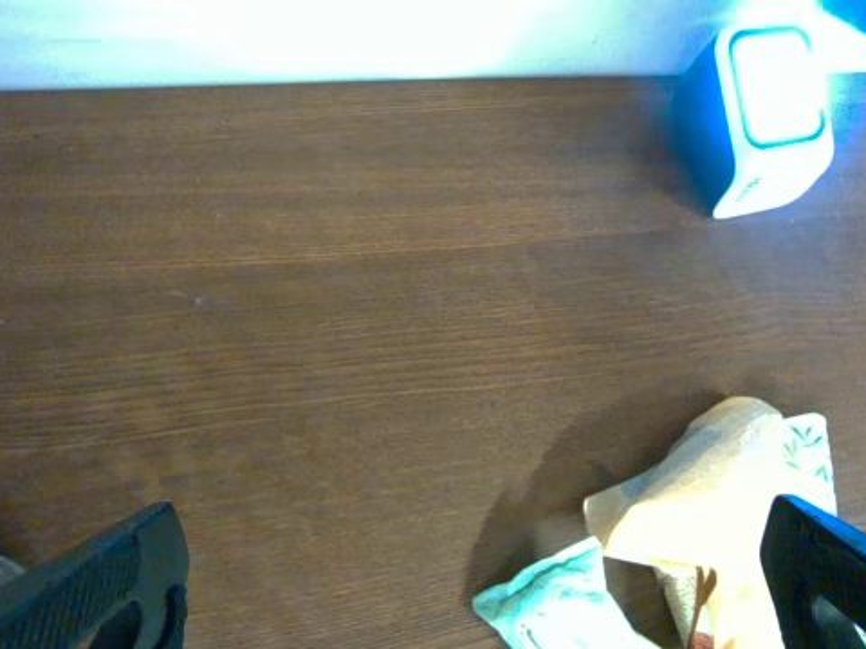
[request] how far is the scanner at (765, 109) in front of gripper along the direction its pointing
(Unit: inches)
[reply] approximately 14.8 in
[request] Would you need to slide right to line up with the scanner at (765, 109)?
[reply] yes
